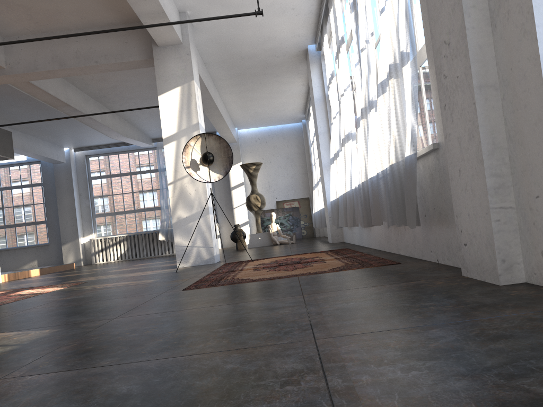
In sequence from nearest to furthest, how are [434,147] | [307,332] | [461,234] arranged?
1. [307,332]
2. [461,234]
3. [434,147]

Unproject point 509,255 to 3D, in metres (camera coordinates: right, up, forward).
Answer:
(1.06, -0.20, 2.27)

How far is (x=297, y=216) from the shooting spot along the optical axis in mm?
16060

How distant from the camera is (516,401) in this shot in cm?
93

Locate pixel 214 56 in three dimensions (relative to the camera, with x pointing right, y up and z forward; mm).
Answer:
(-1531, 3123, 9317)

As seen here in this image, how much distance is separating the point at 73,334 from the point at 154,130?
519 inches

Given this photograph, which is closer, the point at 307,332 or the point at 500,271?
the point at 307,332

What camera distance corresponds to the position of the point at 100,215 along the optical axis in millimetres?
16080

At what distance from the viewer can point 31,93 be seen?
8.80 m

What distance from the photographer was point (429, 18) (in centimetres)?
278

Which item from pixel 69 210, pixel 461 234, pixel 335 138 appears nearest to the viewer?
pixel 461 234

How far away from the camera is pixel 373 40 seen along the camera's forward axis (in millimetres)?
4733

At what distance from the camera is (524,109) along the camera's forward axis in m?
2.10

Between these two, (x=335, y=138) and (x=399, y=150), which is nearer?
(x=399, y=150)

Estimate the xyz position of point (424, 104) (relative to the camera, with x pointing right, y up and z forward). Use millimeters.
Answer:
(1066, 876, 3767)

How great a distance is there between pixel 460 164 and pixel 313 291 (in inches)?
44.1

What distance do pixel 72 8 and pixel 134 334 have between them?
252 inches

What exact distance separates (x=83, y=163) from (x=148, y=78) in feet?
24.2

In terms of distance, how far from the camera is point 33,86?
846 centimetres

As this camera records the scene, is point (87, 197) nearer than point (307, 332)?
No

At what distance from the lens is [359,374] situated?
1.21 meters

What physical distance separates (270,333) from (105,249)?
15276 mm

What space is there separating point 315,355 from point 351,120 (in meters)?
5.30
